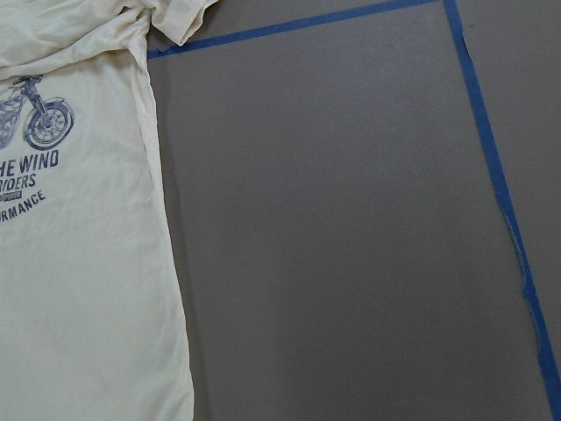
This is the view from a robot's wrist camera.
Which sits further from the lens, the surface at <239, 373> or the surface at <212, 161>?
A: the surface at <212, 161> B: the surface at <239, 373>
A
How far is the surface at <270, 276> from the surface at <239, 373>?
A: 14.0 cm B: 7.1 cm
B
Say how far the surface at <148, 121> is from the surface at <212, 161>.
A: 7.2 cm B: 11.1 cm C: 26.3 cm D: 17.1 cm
A
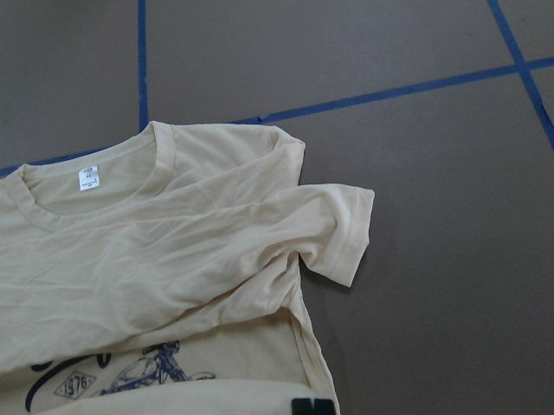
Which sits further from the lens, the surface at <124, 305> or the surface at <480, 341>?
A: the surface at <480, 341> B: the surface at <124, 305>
B
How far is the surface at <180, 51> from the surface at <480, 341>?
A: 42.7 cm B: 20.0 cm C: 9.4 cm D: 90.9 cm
A
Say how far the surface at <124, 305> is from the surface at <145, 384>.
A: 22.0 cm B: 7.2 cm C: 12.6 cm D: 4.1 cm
B
